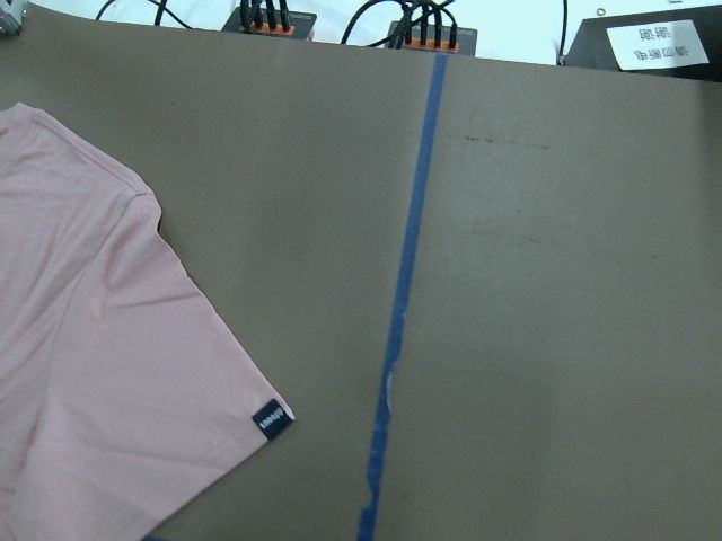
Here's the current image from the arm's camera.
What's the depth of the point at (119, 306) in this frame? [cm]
Somewhere near 38.3 cm.
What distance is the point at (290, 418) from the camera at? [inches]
It's roughly 13.7 in from the lens.
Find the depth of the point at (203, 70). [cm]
Roughly 44.8 cm from the viewpoint.
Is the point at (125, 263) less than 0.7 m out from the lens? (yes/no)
yes
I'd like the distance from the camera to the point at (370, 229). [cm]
Its depth is about 39.3 cm.
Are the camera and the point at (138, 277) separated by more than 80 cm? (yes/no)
no
